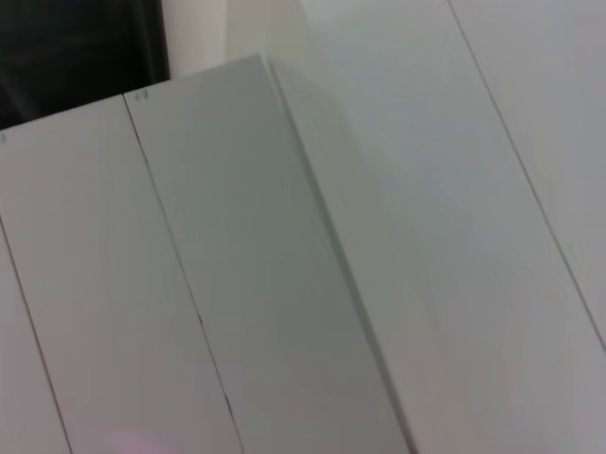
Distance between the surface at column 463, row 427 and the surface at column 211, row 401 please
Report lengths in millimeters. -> 620
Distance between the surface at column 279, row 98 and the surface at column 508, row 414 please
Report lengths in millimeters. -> 1008
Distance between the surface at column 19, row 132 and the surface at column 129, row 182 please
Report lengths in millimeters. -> 308
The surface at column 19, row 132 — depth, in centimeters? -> 148.3
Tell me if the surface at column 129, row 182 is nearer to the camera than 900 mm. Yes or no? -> No
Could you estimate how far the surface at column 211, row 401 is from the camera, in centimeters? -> 139.3
